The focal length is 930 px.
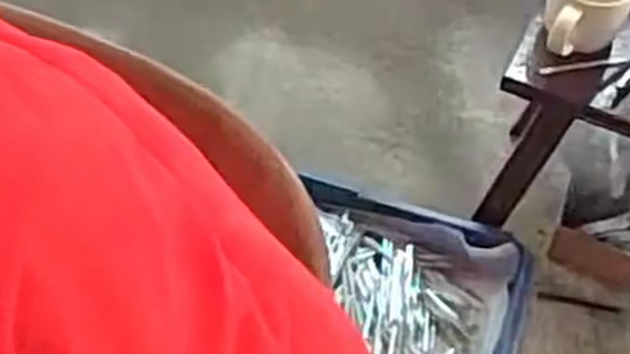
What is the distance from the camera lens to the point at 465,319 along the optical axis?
3.486 ft

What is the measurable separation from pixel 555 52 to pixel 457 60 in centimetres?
35.2

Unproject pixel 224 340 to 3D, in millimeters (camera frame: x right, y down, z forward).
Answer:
(-23, 41, 240)

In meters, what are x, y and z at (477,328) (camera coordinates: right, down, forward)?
(0.179, 0.166, 1.057)

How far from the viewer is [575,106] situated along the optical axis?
3.058 ft

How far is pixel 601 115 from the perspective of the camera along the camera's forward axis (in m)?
0.928

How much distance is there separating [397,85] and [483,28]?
15.7 centimetres

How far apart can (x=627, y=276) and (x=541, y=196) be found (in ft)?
0.478

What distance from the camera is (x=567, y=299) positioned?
43.20 inches

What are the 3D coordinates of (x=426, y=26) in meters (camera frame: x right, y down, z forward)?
(0.156, -0.211, 1.299)

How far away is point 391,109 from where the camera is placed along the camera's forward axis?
49.85 inches

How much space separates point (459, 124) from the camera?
4.045 ft

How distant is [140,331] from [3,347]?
1.56 inches

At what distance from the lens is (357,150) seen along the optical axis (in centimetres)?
124.0

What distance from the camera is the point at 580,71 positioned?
93.0 centimetres

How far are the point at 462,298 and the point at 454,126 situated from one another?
0.259 meters

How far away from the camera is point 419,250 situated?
1095 mm
